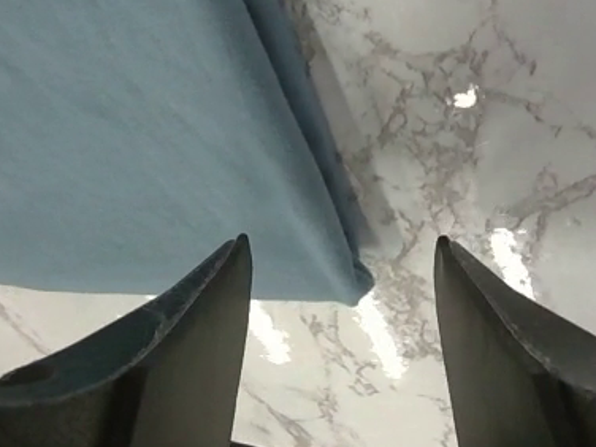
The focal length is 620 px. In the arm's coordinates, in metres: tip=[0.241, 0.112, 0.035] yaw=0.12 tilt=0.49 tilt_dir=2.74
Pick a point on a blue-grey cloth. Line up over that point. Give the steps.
Blue-grey cloth: pixel (78, 108)
Spot straight below the gripper: (381, 190)
Error right in the image ≈ -0.088 m
Error up in the image ≈ 0.013 m
Image right, in the arm's axes = (cos(yaw), sin(yaw)) = (cos(0.12), sin(0.12)) = (0.993, 0.120)
Image up, in the arm's axes = (-sin(yaw), cos(yaw)) = (-0.120, 0.993)
Move = error right × image right + error up × image up = -0.088 × (0.993, 0.120) + 0.013 × (-0.120, 0.993) = (-0.089, 0.002) m
Target = tip + move = (0.241, 0.112) + (-0.089, 0.002) = (0.152, 0.114) m
Length of the move = √((-0.089)² + 0.002²) = 0.089 m
Lined up to begin with (within 0.02 m)? 0.089 ≥ 0.02, so no
